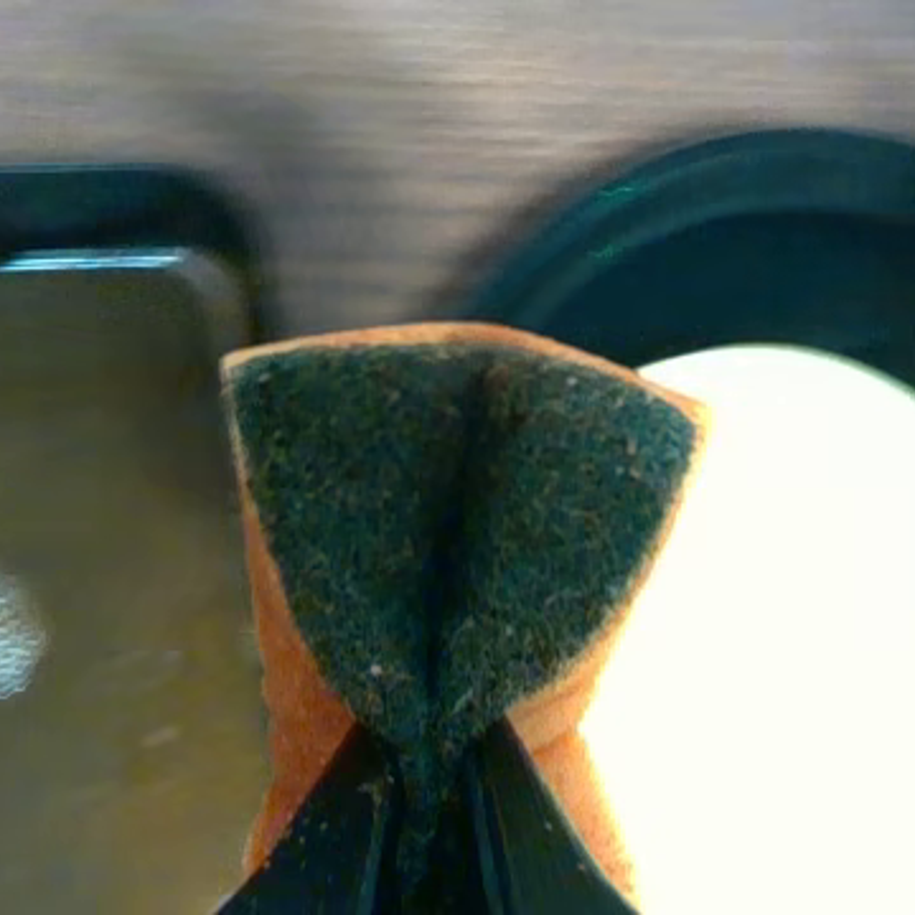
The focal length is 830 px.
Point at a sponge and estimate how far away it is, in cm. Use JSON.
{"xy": [463, 458], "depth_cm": 8.7}
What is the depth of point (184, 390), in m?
0.229
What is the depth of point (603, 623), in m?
0.082
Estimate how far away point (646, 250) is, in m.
0.268
